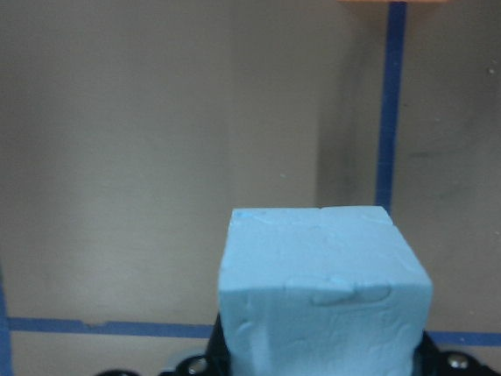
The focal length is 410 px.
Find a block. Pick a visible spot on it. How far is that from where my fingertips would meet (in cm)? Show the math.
Where the fingertips would meet: at (312, 322), depth ≈ 16.0 cm
Block: at (326, 289), depth ≈ 11.2 cm
Forward = object depth − fingertip depth = 11.2 − 16.0 = -4.8 cm
Right of the fingertips ≈ 0.0 cm
Down from the fingertips ≈ -2.6 cm
Straight-line distance = √(forward² + right² + down²) = √((-4.8)² + 0.0² + (-2.6)²) = 5.5 cm
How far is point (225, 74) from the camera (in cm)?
22.3
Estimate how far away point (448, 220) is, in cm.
24.2
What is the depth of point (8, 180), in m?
0.237
